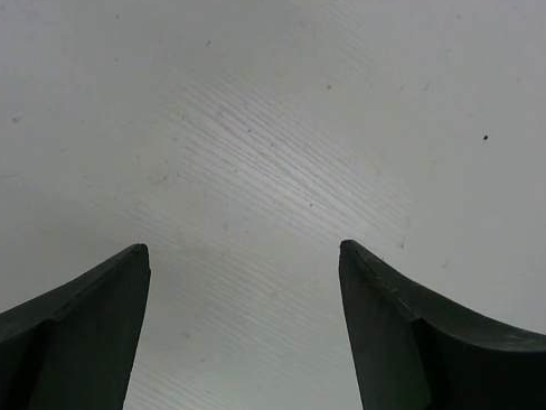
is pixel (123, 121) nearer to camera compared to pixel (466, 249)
Yes.
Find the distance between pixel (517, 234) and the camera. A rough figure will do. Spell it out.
Fourteen inches.
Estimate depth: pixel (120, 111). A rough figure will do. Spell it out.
Eleven inches.
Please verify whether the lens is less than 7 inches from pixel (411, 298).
Yes.
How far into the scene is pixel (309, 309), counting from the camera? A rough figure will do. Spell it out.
Twelve inches.
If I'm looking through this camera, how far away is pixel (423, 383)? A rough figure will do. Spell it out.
Three inches.
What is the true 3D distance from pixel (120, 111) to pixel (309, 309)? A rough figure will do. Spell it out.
Seven inches.
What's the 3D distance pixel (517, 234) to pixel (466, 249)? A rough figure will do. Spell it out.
Two inches.
